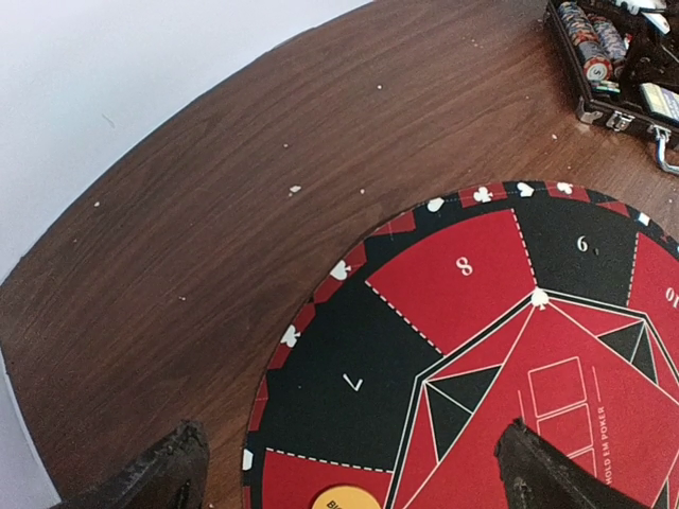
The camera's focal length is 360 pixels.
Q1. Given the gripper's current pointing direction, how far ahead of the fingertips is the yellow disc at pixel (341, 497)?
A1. 5.8 centimetres

